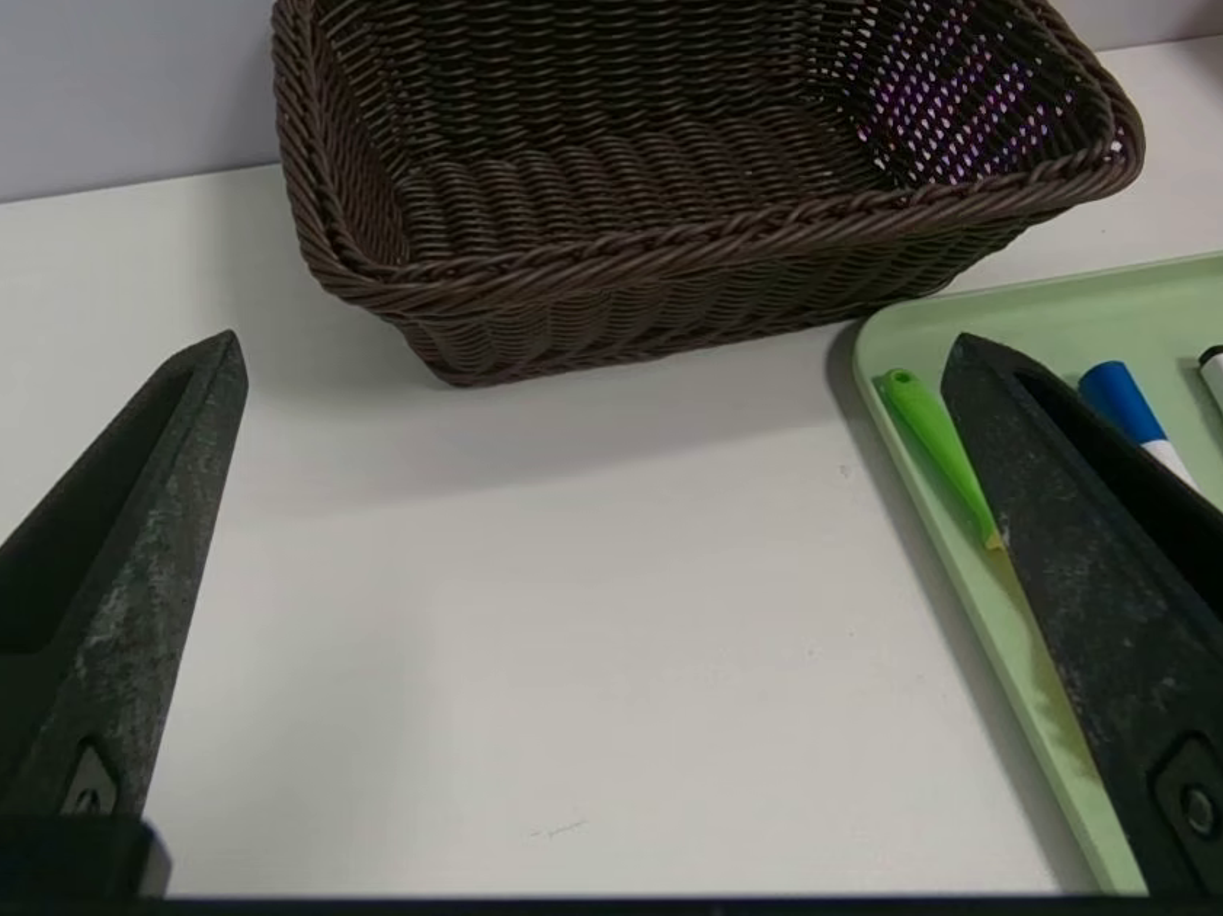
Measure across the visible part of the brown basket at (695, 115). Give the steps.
Actual size ≈ 29.5 cm
Edges: (287, 189), (1096, 59)
Size in the image = √((1096 − 287)² + (189 − 59)²) = 819 px
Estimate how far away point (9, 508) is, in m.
0.372
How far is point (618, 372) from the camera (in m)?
0.392
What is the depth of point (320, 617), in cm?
33.7
